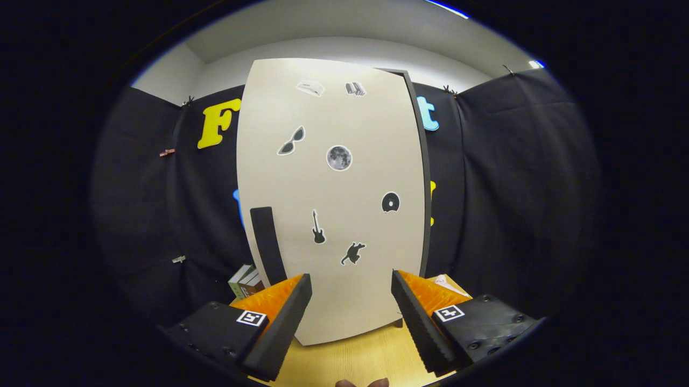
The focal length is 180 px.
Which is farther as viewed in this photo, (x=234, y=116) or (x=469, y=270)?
(x=469, y=270)

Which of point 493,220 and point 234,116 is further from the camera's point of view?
point 493,220

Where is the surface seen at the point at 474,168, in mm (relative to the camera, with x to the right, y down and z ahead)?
(933, -274, 1057)

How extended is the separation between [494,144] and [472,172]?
31.4 centimetres

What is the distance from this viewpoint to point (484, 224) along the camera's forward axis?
0.99 m

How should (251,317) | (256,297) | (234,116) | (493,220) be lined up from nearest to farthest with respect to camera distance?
1. (251,317)
2. (256,297)
3. (234,116)
4. (493,220)

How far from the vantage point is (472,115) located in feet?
3.17

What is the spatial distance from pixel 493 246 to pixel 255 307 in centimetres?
135.9

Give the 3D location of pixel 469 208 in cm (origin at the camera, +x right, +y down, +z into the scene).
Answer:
(90.9, 7.2, 111.2)

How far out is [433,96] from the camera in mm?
1078

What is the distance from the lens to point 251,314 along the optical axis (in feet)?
0.22

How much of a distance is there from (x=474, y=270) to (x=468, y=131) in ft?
4.09

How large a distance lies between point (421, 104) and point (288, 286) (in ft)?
4.75

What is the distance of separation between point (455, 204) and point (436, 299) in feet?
4.29

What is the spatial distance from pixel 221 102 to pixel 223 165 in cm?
45.4

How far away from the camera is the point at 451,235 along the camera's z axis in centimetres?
119.5

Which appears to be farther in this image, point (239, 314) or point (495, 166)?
point (495, 166)

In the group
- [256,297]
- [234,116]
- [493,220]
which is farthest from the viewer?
[493,220]

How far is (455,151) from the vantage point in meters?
1.12

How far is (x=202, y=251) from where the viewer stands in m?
0.62

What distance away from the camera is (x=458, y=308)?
0.07m

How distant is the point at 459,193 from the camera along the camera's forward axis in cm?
115.4

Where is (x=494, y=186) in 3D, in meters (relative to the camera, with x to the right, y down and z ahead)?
(0.979, -0.106, 0.885)
